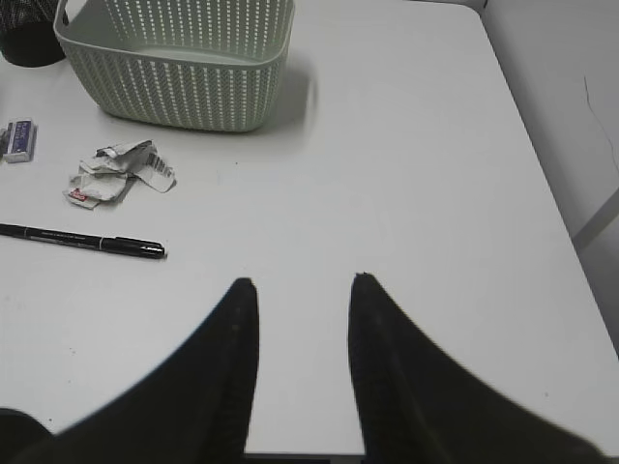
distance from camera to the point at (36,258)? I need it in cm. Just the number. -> 36.9
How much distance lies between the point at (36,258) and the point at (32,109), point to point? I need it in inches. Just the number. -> 7.1
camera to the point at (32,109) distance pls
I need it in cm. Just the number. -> 46.9
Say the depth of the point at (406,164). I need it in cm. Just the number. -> 45.8
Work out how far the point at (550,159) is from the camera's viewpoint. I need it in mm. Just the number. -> 496
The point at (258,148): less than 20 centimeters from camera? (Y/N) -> N
